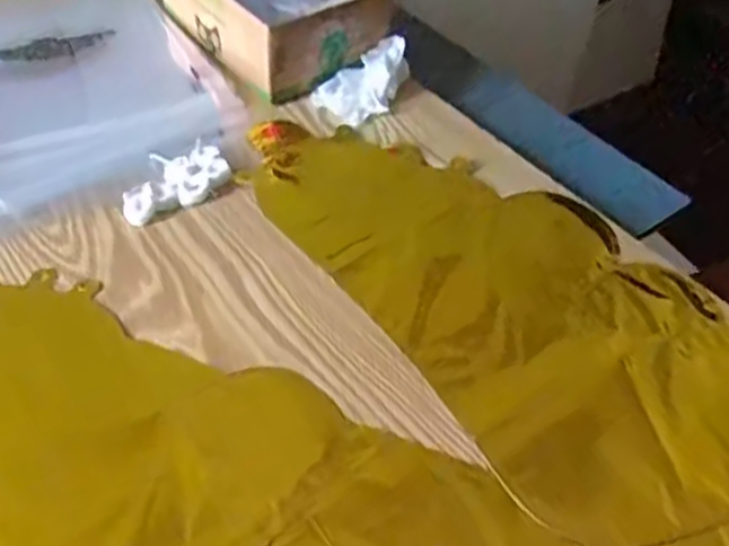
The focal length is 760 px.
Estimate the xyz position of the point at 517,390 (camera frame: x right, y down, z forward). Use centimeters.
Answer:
(9.1, 7.0, 45.0)

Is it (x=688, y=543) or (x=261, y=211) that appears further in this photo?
(x=261, y=211)

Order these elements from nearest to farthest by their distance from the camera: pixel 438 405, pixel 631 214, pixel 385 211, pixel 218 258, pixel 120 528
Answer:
pixel 120 528 → pixel 438 405 → pixel 218 258 → pixel 385 211 → pixel 631 214

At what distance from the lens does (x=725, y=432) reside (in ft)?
1.430

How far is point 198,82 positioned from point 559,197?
303 mm

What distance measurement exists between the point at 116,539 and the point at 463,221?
1.025ft

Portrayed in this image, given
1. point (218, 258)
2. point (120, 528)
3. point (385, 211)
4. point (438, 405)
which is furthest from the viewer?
point (385, 211)

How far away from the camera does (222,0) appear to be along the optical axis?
60.2 centimetres

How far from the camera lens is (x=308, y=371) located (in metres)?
0.437

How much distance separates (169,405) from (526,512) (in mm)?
197

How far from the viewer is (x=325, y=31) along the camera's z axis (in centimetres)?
62.4

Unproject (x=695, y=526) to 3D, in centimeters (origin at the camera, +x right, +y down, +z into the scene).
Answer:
(17.2, 13.2, 39.5)

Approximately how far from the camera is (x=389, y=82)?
616mm

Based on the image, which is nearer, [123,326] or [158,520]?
[158,520]

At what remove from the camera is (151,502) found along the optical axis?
1.231ft

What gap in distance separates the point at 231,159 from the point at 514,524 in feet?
1.084

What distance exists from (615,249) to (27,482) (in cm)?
39.8

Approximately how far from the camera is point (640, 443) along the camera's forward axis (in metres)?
0.422

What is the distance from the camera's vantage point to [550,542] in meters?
0.384

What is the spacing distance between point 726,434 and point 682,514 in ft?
0.211

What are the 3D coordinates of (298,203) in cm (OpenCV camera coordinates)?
(-4.8, -5.1, 55.3)

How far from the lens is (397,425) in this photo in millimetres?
416

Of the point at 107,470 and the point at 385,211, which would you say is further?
the point at 385,211
